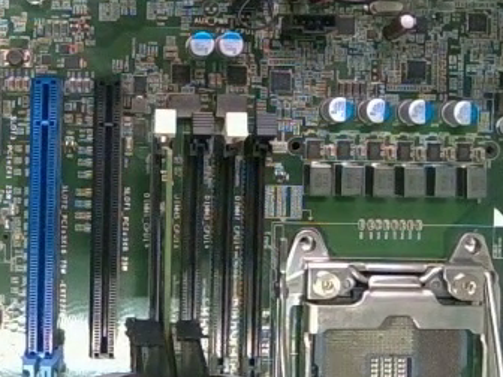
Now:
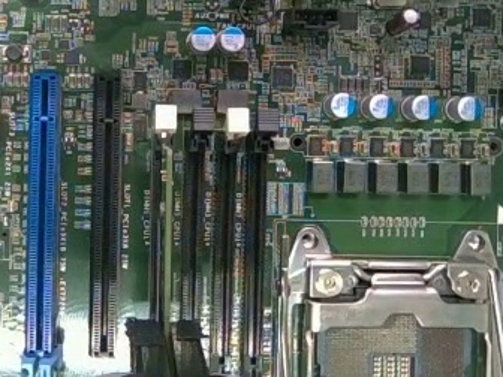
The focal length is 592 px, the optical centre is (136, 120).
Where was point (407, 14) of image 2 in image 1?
[404, 19]
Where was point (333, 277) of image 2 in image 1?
[330, 279]
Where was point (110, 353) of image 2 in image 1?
[110, 354]
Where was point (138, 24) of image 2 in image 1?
[138, 29]
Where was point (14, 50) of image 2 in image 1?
[15, 54]
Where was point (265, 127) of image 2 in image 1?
[264, 132]
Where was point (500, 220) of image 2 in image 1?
[496, 223]
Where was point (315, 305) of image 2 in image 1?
[312, 307]
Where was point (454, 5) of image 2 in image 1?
[450, 10]
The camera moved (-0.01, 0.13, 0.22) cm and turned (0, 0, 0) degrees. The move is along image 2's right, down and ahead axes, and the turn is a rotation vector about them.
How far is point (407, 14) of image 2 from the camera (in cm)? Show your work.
In image 1: (404, 19)
Lens distortion: small
With the camera's turn undone = (404, 19) rotated by (0, 0, 0) degrees = (404, 19)
Parallax in y = 19 - 14 = 5 px, too small to triangulate
Estimated depth ≈ 18.5 cm
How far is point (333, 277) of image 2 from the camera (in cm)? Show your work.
In image 1: (330, 279)
Lens distortion: small
With the camera's turn undone = (330, 279) rotated by (0, 0, 0) degrees = (330, 279)
Parallax in x = 330 - 333 = -3 px, too small to triangulate
Estimated depth ≈ 19.1 cm
